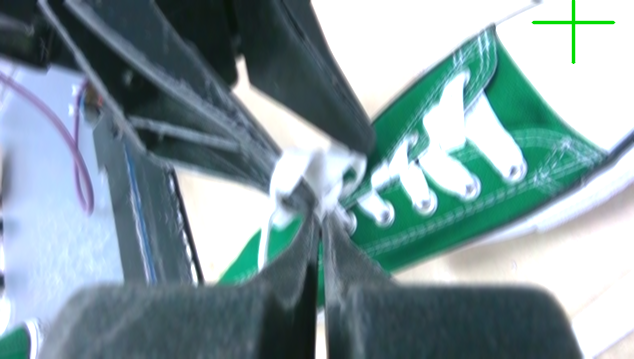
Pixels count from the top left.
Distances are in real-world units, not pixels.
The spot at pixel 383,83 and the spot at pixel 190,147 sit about 124 mm from each other.
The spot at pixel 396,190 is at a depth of 144 mm.
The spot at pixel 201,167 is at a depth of 149 mm.
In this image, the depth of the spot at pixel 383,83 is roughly 218 mm.
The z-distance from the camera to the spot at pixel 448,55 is 169 mm.
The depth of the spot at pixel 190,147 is 152 mm.
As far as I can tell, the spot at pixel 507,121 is 136 mm from the camera.
